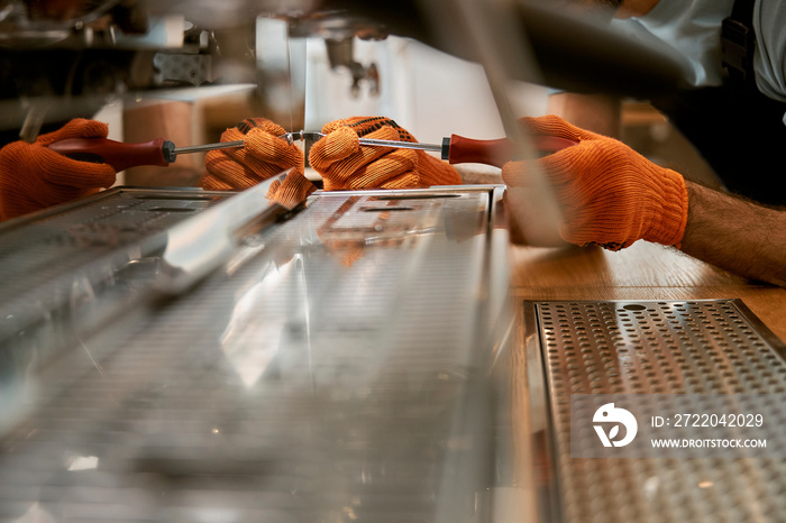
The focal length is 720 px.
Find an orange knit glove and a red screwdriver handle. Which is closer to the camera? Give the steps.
Orange knit glove: pixel (605, 190), depth ≈ 52.1 cm
Red screwdriver handle: pixel (496, 149), depth ≈ 57.7 cm
Comparison: 52.1 < 57.7
Closer to the camera: orange knit glove
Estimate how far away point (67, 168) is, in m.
0.413
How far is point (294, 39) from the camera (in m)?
0.580
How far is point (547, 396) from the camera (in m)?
0.330
